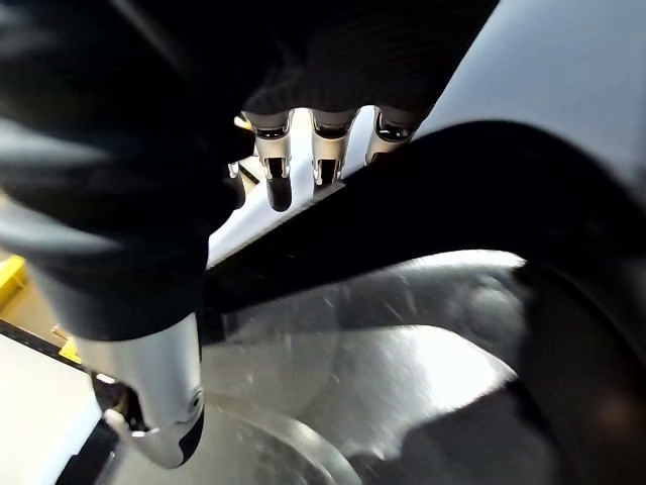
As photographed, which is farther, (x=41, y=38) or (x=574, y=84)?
(x=574, y=84)

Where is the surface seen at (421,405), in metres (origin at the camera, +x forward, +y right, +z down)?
(0.102, 0.036, 0.047)

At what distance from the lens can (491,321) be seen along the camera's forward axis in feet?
0.278

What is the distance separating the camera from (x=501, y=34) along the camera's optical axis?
9.1 centimetres

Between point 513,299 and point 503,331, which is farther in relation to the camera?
point 513,299

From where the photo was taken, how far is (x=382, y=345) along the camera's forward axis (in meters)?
0.121

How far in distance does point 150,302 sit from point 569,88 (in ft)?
0.352

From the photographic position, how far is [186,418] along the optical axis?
0.091m

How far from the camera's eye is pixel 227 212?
7.1 cm

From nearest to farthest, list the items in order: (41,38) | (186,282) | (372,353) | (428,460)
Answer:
(41,38)
(186,282)
(428,460)
(372,353)

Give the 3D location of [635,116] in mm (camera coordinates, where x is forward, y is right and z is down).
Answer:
(66, 70, -31)

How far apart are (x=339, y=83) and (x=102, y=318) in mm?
71

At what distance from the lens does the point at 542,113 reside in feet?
0.259

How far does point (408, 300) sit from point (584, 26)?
0.297ft

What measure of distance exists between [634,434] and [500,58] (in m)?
0.095

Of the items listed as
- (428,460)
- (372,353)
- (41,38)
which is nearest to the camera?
(41,38)

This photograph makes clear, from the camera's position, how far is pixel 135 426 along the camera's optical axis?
0.269ft

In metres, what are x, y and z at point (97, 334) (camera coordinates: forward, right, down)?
(0.063, -0.042, 0.015)

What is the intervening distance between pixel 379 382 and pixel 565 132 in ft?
0.302

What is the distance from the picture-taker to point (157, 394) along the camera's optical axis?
0.262 ft

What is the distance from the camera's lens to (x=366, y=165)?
0.116 m

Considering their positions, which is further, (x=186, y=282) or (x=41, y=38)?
(x=186, y=282)

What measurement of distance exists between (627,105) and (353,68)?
60 millimetres
